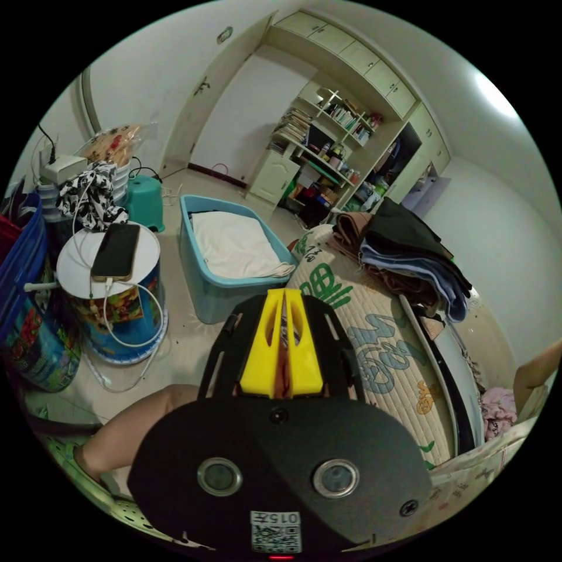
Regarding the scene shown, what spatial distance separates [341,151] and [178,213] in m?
3.210

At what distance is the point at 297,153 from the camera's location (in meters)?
2.093

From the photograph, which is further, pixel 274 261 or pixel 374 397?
pixel 274 261

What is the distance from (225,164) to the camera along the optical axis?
254.2 cm

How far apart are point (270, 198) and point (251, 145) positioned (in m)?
1.238

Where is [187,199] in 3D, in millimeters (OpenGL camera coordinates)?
(-542, 499, -770)

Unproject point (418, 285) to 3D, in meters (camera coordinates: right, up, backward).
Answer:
(0.359, 0.005, -0.349)

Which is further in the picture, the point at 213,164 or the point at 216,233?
the point at 213,164

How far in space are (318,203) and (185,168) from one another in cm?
266.7

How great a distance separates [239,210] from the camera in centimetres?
105.5

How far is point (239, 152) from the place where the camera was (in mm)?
2443

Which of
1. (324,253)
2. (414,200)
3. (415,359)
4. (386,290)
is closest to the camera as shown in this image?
(415,359)

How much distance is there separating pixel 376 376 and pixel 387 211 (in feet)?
1.733

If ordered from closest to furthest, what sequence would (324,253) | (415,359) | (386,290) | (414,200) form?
(415,359), (386,290), (324,253), (414,200)

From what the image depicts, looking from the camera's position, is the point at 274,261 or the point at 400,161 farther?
the point at 400,161

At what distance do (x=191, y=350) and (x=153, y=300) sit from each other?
0.356 metres

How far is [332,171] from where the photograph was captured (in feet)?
7.937

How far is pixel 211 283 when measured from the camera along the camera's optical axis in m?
0.497

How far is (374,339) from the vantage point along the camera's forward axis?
38.5 cm

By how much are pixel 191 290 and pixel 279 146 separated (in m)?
2.657

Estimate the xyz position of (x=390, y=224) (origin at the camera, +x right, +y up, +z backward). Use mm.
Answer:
(308, 180, -396)

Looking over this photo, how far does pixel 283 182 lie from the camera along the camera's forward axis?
7.825 ft

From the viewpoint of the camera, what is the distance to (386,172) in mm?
2418
